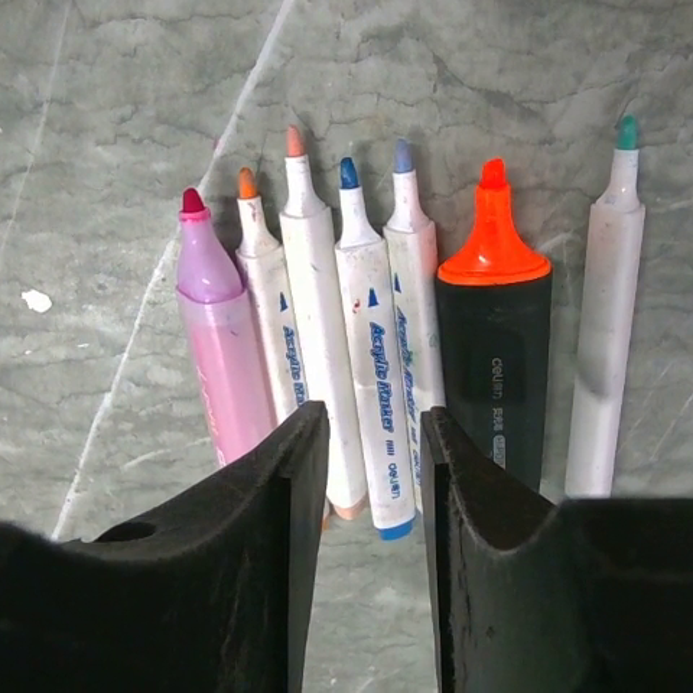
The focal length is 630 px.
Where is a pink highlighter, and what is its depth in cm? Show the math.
Position in the image: (214, 299)
Edge pixels: (188, 331), (252, 315)
Size in the image = sqrt((252 - 188)**2 + (331 - 315)**2) = 66 px
True size ~ 1.7 cm
Depth = focal length * true size / size in the image = 630 * 1.7 / 66 = 16.2 cm
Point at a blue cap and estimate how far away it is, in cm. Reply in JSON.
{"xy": [393, 533], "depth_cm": 18.9}
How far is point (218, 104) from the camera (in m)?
0.147
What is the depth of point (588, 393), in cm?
16.5
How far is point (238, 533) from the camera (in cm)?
7.5
